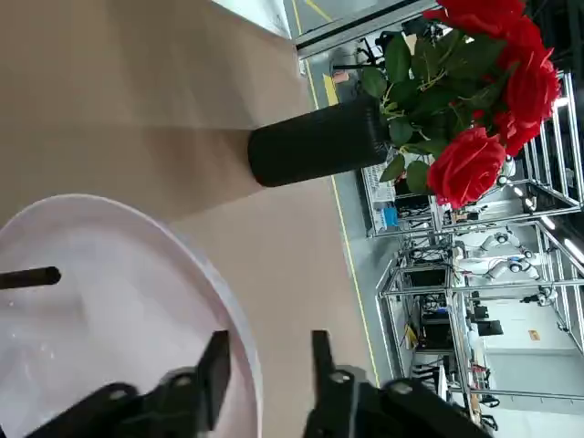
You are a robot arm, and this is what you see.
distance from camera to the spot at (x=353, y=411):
8.7 centimeters
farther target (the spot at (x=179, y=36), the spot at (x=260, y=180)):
the spot at (x=260, y=180)
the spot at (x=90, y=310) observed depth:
19.6 centimeters
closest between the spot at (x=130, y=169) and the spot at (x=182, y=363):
the spot at (x=182, y=363)
